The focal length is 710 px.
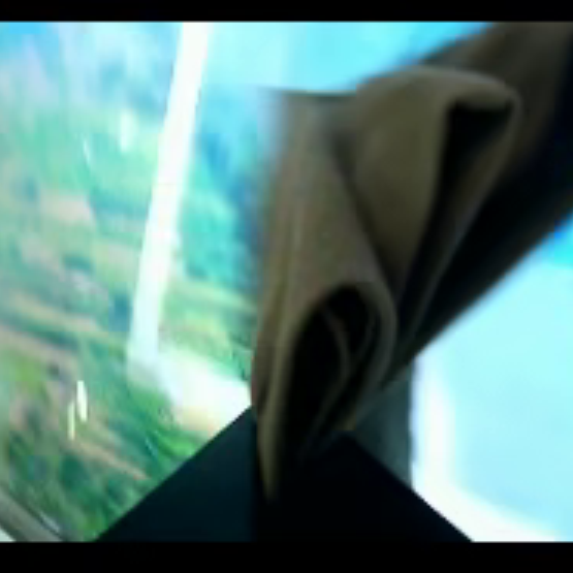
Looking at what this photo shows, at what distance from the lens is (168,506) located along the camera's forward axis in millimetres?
115

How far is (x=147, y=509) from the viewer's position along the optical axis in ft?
0.377

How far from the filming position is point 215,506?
0.110 meters

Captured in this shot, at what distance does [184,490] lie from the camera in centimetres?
12.0

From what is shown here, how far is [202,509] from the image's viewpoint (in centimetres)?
10.9
